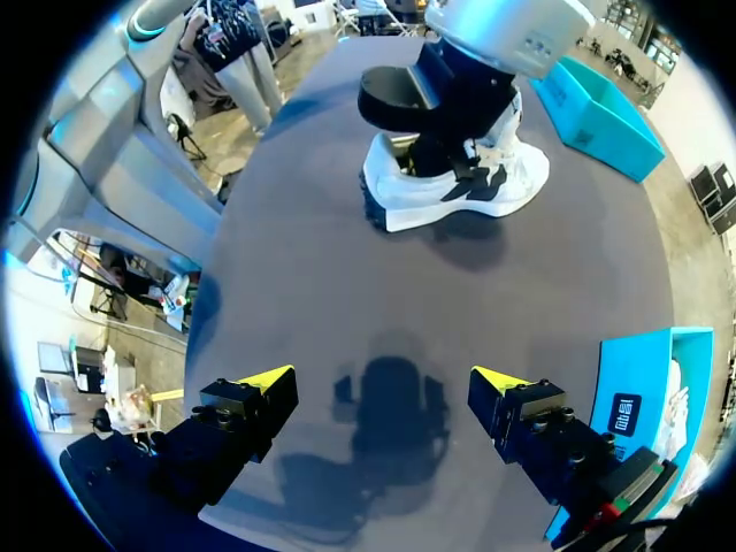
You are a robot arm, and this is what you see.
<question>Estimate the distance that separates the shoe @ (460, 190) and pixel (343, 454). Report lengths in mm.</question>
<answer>about 351 mm</answer>
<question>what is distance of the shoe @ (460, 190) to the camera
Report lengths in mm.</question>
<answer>about 259 mm</answer>
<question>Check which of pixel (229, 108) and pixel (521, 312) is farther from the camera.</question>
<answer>pixel (229, 108)</answer>
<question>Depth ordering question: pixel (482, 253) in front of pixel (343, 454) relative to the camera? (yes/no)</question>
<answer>no</answer>
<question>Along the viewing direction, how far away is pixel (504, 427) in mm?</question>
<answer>about 75 mm</answer>
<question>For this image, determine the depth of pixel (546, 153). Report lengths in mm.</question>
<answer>about 343 mm</answer>
